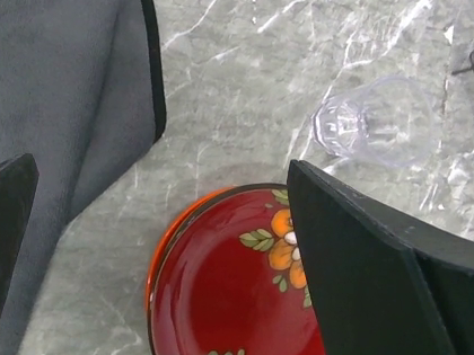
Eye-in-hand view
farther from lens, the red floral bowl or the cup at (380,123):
The cup.
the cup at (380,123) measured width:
0.072 metres.
